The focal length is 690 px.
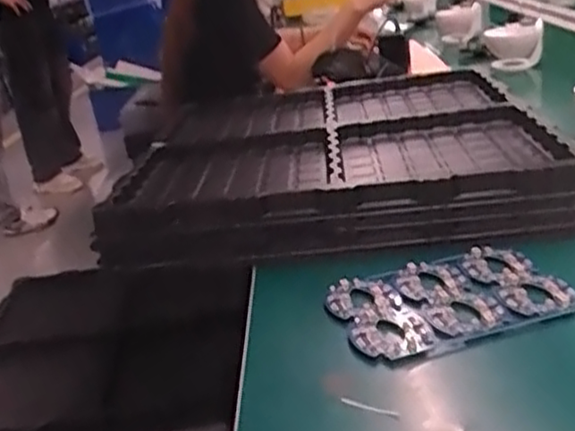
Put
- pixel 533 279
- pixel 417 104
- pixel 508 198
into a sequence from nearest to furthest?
pixel 533 279
pixel 508 198
pixel 417 104

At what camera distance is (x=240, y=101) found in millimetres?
1320

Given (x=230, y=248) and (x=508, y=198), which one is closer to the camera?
(x=508, y=198)

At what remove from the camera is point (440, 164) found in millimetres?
874

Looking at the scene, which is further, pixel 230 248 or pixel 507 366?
pixel 230 248

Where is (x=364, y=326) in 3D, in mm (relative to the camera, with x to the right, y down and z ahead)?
(66, 96, 597)

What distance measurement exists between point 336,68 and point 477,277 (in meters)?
0.999

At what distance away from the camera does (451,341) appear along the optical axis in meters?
0.572

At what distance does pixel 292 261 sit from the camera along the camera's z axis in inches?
29.46

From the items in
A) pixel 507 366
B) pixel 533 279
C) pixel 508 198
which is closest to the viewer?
pixel 507 366

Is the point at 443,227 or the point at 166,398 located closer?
the point at 443,227

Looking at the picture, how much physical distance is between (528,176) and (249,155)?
16.32 inches

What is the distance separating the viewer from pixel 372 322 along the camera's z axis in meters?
0.603

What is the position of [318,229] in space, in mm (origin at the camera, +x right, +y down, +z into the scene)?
(33, 15, 734)

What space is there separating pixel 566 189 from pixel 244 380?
1.307 ft

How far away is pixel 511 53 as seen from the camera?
1.625 m

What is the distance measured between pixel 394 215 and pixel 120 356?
0.711 meters

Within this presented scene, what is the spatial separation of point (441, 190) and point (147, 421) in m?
0.819

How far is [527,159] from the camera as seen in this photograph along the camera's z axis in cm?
82.0

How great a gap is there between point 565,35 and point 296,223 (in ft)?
3.723

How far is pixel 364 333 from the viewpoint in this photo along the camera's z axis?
585 mm

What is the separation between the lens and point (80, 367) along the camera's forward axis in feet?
4.076

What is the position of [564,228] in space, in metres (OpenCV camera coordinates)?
(0.288, 0.013, 0.724)
